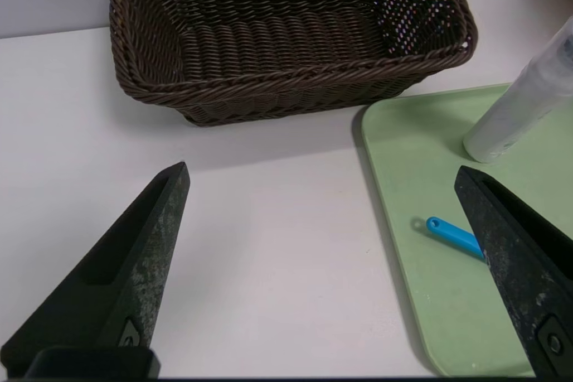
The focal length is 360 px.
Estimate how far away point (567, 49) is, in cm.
23.2
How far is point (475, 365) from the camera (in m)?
0.285
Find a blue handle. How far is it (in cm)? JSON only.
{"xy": [463, 238], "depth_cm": 30.9}
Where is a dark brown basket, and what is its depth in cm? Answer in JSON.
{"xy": [238, 52], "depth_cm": 40.1}
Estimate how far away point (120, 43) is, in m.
0.286
